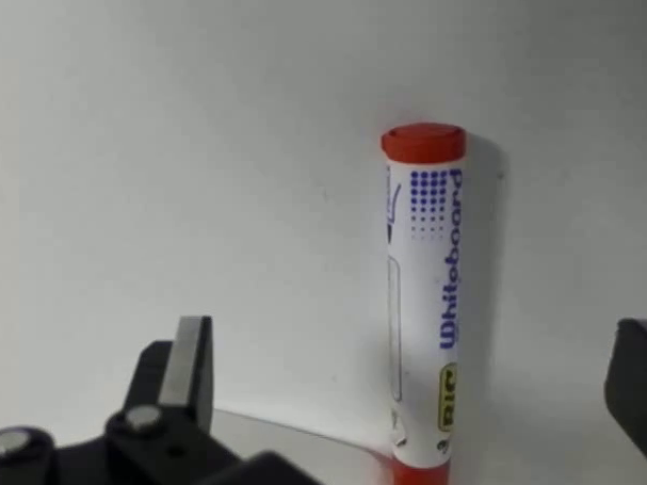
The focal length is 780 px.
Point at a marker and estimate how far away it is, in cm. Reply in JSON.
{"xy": [424, 146], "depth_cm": 19.9}
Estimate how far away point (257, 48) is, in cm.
19.9
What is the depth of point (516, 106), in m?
0.209
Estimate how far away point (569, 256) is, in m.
0.227
